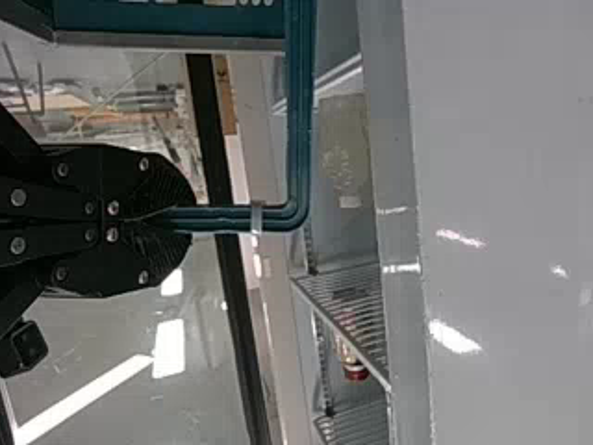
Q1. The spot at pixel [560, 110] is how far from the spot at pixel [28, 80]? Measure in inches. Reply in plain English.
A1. The spot at pixel [28, 80] and the spot at pixel [560, 110] sit about 33.8 inches from each other.

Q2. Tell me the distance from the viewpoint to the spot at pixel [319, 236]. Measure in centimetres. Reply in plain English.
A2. Looking through the camera, the spot at pixel [319, 236] is about 71.2 centimetres away.

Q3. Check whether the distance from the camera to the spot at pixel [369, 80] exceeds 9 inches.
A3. no

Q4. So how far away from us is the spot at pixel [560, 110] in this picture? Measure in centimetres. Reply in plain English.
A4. The spot at pixel [560, 110] is at a depth of 18.5 centimetres.

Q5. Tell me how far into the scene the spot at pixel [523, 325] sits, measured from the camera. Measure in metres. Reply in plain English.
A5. The z-distance from the camera to the spot at pixel [523, 325] is 0.200 metres.

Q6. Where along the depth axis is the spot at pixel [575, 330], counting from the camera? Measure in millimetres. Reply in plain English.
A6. The depth of the spot at pixel [575, 330] is 207 millimetres.

